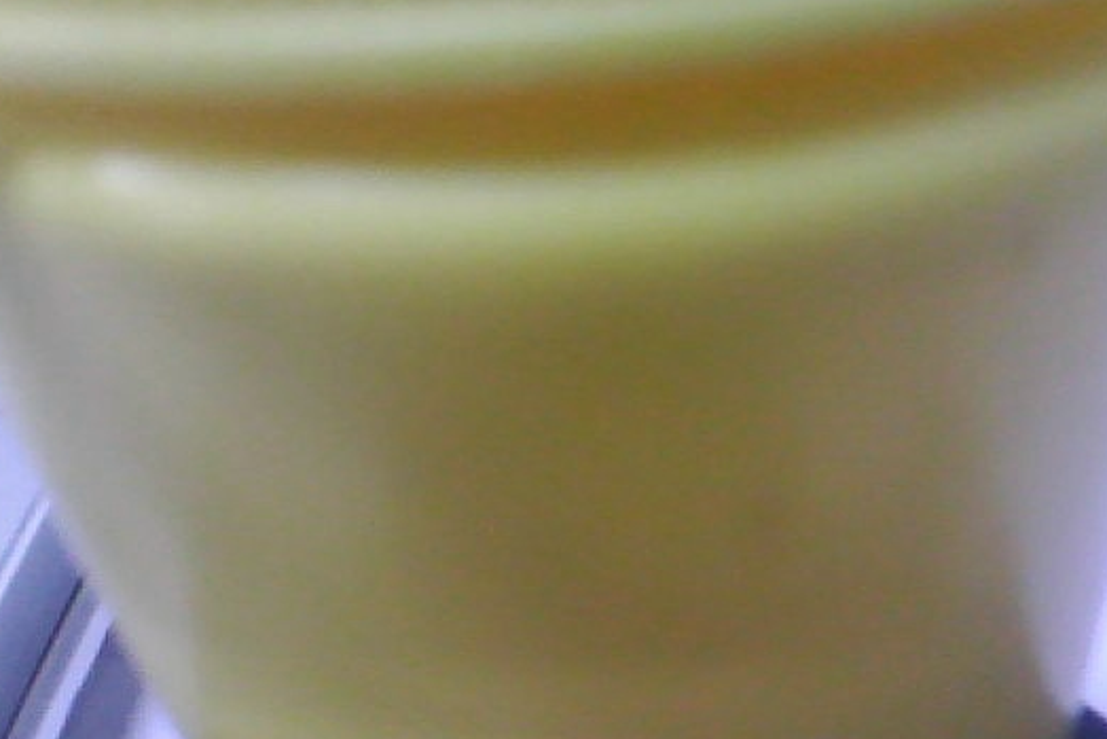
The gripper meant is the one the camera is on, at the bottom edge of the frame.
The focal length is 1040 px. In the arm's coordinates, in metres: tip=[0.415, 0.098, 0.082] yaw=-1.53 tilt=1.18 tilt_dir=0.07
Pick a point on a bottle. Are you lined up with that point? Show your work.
Bottle: at (576, 382)
Where the gripper would land if lowered straight down: (666, 713)
Gap right in the image ≈ 0.000 m
Gap up in the image ≈ -0.012 m (measured parallel to the ground, though from here the point appears above the landing spot)
Image right, in the arm's axes = (cos(yaw), sin(yaw)) = (cos(-1.53), sin(-1.53)) = (0.041, -0.999)
Image up, in the arm's axes = (-sin(yaw), cos(yaw)) = (0.999, 0.041)
Move = gap right · image right + gap up · image up = 0.000 · (0.041, -0.999) + (-0.012) · (0.999, 0.041) = (-0.012, 0.000) m
Target = tip + move = (0.415, 0.098) + (-0.012, 0.000) = (0.403, 0.098) m
Length of the move = √((-0.012)² + 0.000²) = 0.012 m
Lined up (within 0.02 m)? 0.012 < 0.02, so yes
